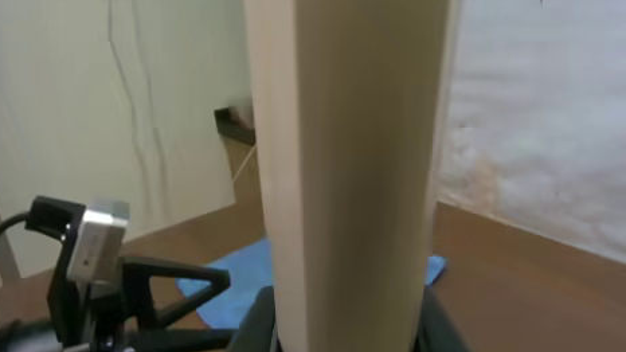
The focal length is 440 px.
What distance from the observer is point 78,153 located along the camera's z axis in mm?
1559

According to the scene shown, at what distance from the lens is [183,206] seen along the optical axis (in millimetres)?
1853

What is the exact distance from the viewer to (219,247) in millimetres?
803

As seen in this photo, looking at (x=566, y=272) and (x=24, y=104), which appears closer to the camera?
(x=566, y=272)

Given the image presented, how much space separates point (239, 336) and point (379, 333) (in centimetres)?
2.6

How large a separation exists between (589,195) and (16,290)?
909mm

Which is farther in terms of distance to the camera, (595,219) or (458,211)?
(458,211)

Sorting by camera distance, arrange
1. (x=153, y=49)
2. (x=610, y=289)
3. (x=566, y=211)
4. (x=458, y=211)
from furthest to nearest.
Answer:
(x=153, y=49) > (x=458, y=211) > (x=566, y=211) > (x=610, y=289)

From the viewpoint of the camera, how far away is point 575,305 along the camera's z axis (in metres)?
0.527

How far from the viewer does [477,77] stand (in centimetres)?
71.1

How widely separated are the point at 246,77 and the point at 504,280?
152.2 centimetres

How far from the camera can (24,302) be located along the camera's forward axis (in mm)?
720

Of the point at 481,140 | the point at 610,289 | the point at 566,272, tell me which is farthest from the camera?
the point at 481,140

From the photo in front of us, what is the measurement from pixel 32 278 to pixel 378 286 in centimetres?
88.7

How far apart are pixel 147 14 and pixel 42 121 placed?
1.665ft

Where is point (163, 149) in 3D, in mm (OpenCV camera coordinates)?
(-576, -104, 1743)

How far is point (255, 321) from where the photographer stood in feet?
0.282

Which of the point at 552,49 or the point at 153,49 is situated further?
the point at 153,49

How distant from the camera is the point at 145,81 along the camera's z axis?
164.4 cm

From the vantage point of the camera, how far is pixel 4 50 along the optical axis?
4.477 ft

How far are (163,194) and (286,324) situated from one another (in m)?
1.805

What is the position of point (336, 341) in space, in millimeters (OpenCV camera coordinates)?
(4, 26, 69)

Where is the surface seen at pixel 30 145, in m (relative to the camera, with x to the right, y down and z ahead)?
(-0.900, -0.099, 1.460)
